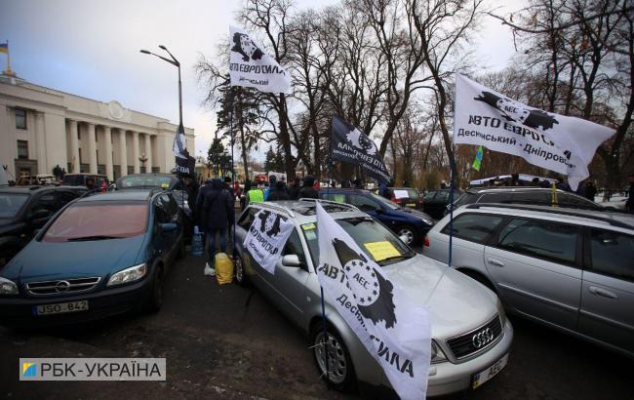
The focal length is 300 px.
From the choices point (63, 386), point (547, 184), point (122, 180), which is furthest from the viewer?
point (547, 184)

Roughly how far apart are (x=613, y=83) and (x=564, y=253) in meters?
20.3

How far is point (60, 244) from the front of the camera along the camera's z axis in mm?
3973

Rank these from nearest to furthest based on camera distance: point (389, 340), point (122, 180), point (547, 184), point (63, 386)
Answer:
1. point (389, 340)
2. point (63, 386)
3. point (122, 180)
4. point (547, 184)

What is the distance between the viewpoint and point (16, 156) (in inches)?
1591

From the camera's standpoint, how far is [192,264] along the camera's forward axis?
22.1ft

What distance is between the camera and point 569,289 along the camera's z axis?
10.5 ft

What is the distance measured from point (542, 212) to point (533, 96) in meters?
19.6

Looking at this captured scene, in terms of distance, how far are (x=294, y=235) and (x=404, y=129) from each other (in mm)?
41247

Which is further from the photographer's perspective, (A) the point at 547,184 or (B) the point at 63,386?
(A) the point at 547,184

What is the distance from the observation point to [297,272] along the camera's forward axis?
11.1 feet

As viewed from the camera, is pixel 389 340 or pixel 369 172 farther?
pixel 369 172

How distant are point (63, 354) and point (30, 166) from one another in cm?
5426

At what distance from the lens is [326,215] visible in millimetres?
2398

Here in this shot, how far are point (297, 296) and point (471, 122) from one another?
3508mm

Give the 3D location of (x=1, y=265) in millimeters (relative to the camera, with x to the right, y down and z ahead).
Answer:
(-5371, 1121, 5156)

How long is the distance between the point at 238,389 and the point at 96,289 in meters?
2.02

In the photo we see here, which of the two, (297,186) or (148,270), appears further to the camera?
(297,186)

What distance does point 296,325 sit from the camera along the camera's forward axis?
3391 mm

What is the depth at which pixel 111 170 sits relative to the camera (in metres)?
57.4

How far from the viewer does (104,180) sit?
20188 mm

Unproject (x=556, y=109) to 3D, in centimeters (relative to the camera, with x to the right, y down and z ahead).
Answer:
(1580, -595, 1998)

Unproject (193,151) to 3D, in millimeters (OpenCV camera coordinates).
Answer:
(-31799, -12443, 78062)
